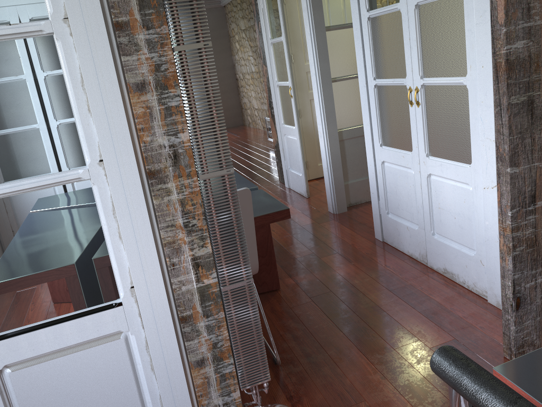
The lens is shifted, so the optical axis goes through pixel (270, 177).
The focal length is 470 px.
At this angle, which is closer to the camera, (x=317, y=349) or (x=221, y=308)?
(x=221, y=308)

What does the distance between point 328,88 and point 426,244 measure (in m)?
1.63

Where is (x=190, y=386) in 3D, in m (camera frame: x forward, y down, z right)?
(1.66, 0.74, -0.29)

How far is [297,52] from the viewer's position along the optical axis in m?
5.12

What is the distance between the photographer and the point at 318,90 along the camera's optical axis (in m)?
3.96

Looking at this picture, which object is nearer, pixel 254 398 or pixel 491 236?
pixel 254 398

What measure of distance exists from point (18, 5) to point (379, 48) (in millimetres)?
2214

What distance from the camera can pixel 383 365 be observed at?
2137 mm

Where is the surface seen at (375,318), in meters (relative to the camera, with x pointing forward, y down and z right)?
(2.51, 0.76, 0.56)

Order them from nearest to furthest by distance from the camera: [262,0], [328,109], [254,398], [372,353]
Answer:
[254,398], [372,353], [328,109], [262,0]

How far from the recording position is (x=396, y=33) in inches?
109

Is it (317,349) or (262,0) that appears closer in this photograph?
(317,349)

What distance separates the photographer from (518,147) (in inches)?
70.8

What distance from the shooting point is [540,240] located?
1.92m

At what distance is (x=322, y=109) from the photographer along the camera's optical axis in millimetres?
3986

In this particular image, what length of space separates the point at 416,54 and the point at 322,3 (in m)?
1.44

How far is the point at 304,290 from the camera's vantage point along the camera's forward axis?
293cm

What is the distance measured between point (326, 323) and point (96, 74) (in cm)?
180

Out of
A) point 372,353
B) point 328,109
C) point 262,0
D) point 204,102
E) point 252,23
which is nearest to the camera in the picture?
point 204,102

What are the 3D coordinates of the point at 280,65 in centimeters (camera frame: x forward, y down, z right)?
(473, -113, 10)

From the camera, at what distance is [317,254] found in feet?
11.3

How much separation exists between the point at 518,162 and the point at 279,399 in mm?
1389

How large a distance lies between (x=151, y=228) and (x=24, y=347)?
53cm
